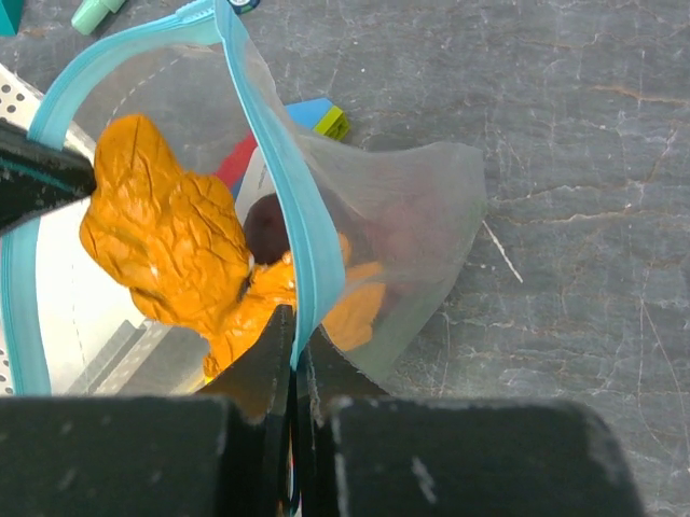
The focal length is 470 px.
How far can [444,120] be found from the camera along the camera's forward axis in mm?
368

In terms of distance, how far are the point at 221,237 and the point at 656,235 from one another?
299mm

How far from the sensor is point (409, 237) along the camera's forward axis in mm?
348

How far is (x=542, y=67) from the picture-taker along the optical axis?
361 millimetres

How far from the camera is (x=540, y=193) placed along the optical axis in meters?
0.35

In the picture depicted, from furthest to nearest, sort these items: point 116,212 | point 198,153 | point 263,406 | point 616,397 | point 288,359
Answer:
point 198,153
point 616,397
point 116,212
point 288,359
point 263,406

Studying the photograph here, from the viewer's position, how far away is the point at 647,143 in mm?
342

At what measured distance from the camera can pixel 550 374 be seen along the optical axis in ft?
1.09

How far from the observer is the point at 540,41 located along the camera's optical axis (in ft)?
1.19

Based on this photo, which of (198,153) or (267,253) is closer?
(267,253)

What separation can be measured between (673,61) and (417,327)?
257 mm

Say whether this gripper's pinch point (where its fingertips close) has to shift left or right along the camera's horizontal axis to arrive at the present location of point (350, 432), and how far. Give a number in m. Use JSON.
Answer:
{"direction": "right", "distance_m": 0.017}

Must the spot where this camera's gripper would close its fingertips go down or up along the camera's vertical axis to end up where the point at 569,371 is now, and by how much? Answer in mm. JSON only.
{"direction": "down", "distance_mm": 59}

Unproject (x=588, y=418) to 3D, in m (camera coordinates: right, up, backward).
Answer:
(0.018, -0.012, -0.036)

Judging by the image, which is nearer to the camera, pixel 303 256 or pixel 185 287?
pixel 303 256

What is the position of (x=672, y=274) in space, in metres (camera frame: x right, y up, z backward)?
(0.215, -0.010, -0.328)

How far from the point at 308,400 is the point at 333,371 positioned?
0.044 ft

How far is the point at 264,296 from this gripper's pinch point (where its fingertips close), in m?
0.04

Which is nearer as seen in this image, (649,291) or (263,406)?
(263,406)

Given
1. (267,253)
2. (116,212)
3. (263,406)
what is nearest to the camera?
(263,406)

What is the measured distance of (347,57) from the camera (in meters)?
0.39

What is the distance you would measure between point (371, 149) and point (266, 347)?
0.958 ft

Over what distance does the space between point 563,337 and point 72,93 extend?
0.32 meters

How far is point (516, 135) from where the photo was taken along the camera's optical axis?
35.7 cm

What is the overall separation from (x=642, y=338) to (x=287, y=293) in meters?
0.26

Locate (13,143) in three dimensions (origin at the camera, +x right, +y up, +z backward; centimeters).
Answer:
(-10.8, 3.7, -14.1)

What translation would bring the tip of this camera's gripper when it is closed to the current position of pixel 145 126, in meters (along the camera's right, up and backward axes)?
(-0.059, 0.067, -0.020)
